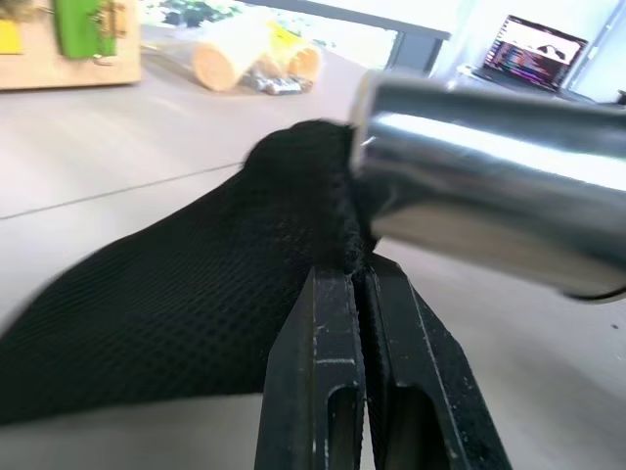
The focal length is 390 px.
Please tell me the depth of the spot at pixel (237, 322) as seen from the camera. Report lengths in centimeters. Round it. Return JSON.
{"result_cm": 10}

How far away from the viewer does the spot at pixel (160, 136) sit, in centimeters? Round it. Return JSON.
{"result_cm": 31}

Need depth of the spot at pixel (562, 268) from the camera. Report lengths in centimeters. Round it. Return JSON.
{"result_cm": 9}

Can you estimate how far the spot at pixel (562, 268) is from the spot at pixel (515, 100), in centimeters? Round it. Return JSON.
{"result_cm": 4}

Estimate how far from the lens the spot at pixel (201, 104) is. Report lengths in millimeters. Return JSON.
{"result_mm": 387}

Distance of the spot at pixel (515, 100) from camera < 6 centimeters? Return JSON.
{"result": false}

